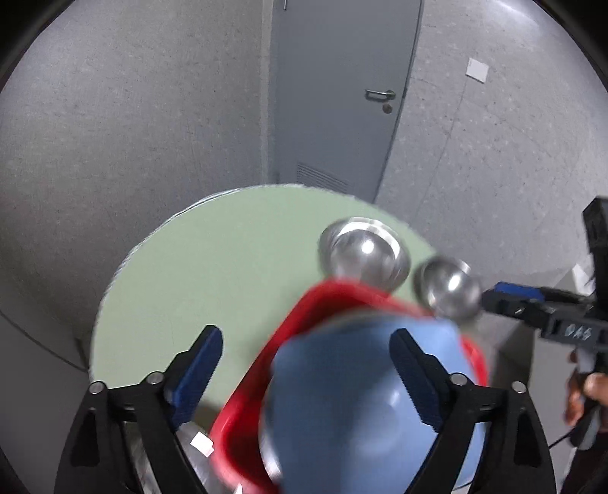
Prompt: I'd like to know which is nearer the camera: the door at (342,87) or the round green table at (213,258).
A) the round green table
B) the door
Response: A) the round green table

Prompt: If I'm looking through this camera, how far away is point (252,146)?
A) 149.7 centimeters
B) 312.0 centimeters
Response: A) 149.7 centimeters

Prompt: Work out whether point (178,96) or point (132,327) is the more distant one.
A) point (132,327)
B) point (178,96)
Response: B) point (178,96)

Prompt: What's the z-distance of point (324,254) from the camera?
A) 45.2 centimeters
B) 80.2 centimeters
Response: A) 45.2 centimeters

Prompt: Depth of point (487,236) from the viewer?
A) 868.0 centimeters
B) 201.5 centimeters
C) 418.2 centimeters
D) 97.1 centimeters
Response: D) 97.1 centimeters

Prompt: Is point (485,136) at a shallower depth than point (194,186)?
A) No
B) Yes
Response: B) Yes

